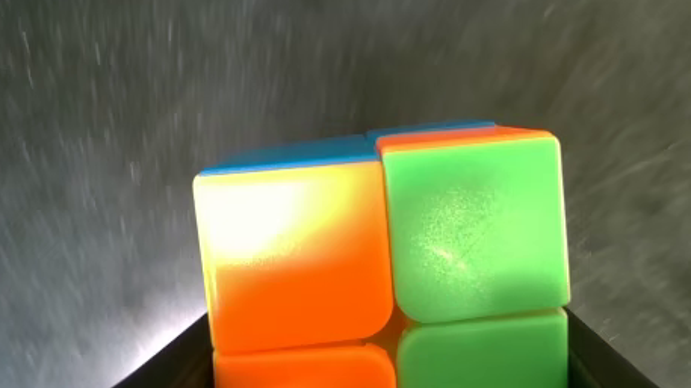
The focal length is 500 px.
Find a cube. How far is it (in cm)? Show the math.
Location: (474, 181)
Opposite edges: (391, 231), (561, 212)
Apparent size = √((561 - 391)² + (231 - 212)²) = 171 px
Physical size ≈ 2.7 cm
Depth = focal length · physical size / apparent size = 500 · 2.7 / 171 = 7.9 cm
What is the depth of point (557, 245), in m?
0.08
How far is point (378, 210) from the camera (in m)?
0.07
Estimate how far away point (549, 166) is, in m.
0.08
